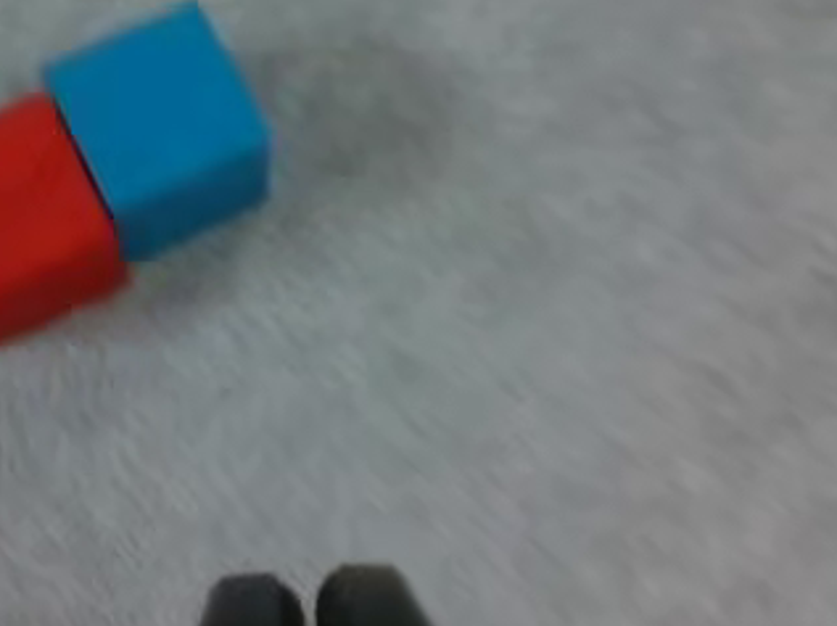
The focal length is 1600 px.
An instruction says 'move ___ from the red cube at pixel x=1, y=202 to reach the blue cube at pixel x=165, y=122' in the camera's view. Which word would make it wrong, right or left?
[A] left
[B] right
A
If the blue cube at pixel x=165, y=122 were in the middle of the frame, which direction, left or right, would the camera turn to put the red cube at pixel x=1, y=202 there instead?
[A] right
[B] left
B
